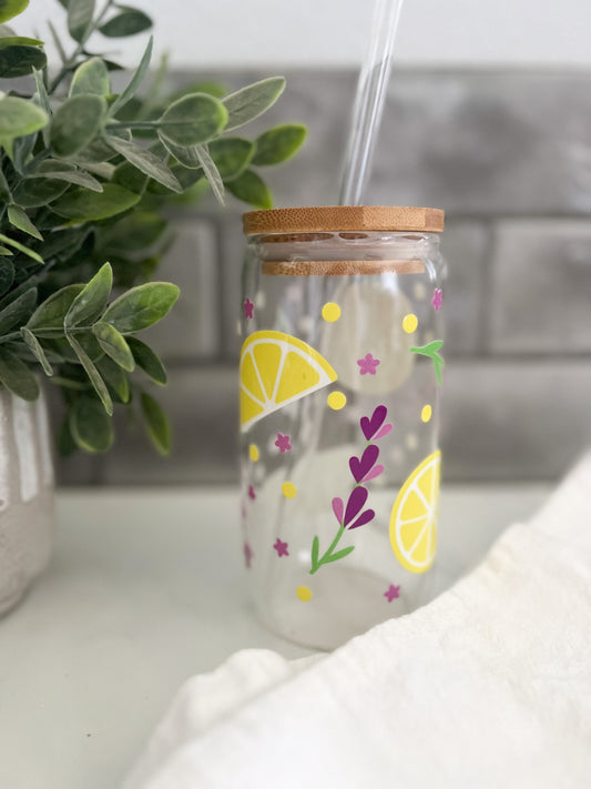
> I need to know which of the green leaf @ x=94, y=203 and pixel x=97, y=545 is farther from the camera. Answer in a sentence.
Pixel x=97, y=545 is further away.
> Estimate depth: the wooden lid @ x=343, y=219. Tell me briefly.
About 0.329 metres.
> I'd like the distance from the camera to the lavender sprig decal @ x=358, y=492. Tell me briefly.
Depth: 0.352 metres.
> distance camera pixel x=572, y=503
Tell me briefly.
Close to 0.418 metres.
> camera to pixel x=70, y=310 distance pls
Tell me briefly.
Maybe 0.318 metres.
> What's the spatial distance between the lavender sprig decal @ x=358, y=492 and the wooden lid @ x=343, y=219? Tell me briefly.
About 0.095 metres, straight-line.
> How far are pixel x=97, y=545 and the green leaf @ x=94, y=203 from each other? Tell me briefly.
Best guess: 0.178 metres.
> Tell me how far into the scene pixel x=317, y=151 sits, measured from the camera. Answer in a sentence.
It's 0.487 metres away.
